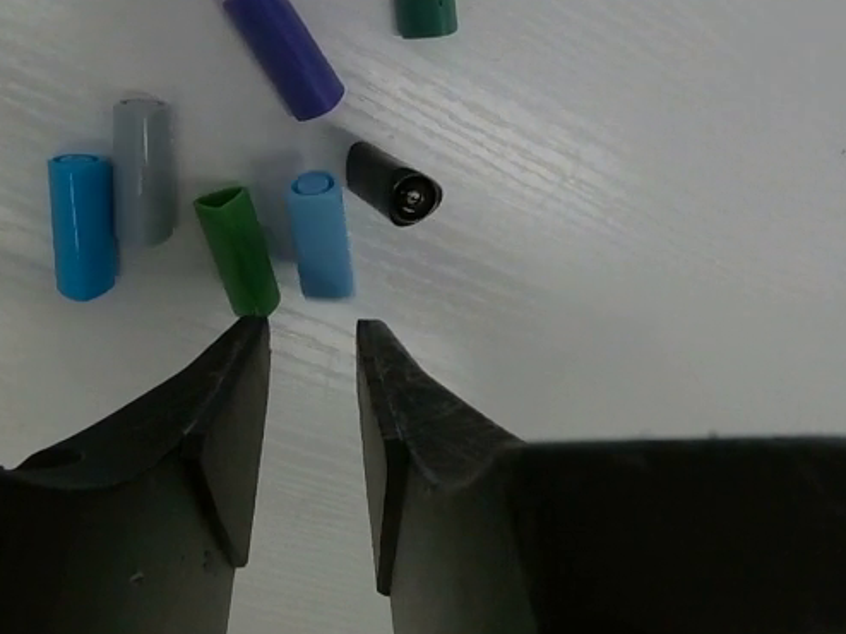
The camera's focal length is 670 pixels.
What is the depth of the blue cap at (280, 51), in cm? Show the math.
Physical size: about 1.2 cm
Opposite edges: (261, 64), (309, 33)
Size in the image = sqrt((309 - 261)^2 + (64 - 33)^2) = 57 px
Depth = focal length * physical size / size in the image = 670 * 1.2 / 57 = 14.1 cm
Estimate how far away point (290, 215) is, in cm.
14.6
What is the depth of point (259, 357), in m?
0.138
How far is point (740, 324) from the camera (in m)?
0.208
